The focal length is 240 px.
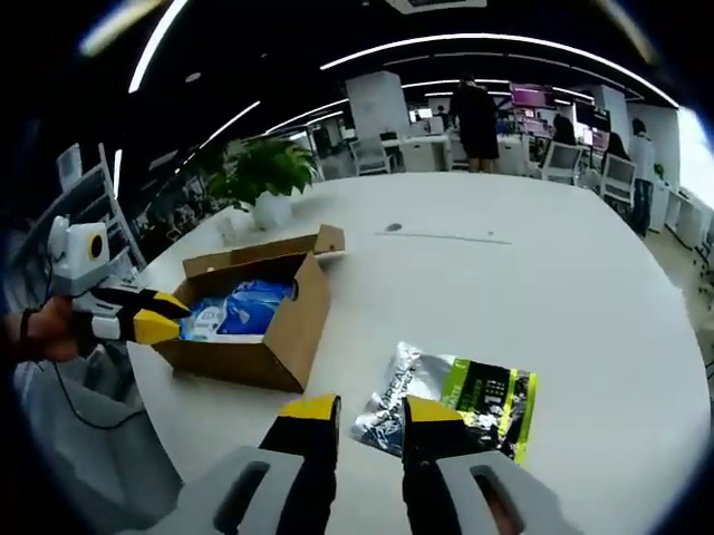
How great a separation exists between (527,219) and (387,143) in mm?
3165

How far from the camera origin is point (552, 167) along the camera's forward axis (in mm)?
1542

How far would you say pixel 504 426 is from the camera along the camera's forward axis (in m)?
0.159

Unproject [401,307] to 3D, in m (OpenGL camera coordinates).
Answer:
(0.046, -0.028, -0.320)

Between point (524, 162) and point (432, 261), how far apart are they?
2.941 m

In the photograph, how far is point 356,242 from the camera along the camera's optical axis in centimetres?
50.5

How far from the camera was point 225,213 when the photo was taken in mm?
1361

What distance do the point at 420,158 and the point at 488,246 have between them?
9.431ft

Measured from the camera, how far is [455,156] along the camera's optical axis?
2560 mm

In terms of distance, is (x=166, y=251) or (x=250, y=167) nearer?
(x=250, y=167)

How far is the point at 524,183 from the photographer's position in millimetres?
668

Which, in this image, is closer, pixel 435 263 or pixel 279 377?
pixel 279 377

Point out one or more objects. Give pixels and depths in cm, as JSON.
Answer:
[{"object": "box", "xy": [279, 334], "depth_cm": 21.0}]

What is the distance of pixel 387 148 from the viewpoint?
2997 millimetres

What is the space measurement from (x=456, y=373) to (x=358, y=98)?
605.7cm

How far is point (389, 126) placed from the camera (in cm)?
457.6

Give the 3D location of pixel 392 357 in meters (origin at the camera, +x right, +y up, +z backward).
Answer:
(0.028, -0.080, -0.259)

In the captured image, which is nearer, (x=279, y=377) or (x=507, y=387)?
(x=507, y=387)
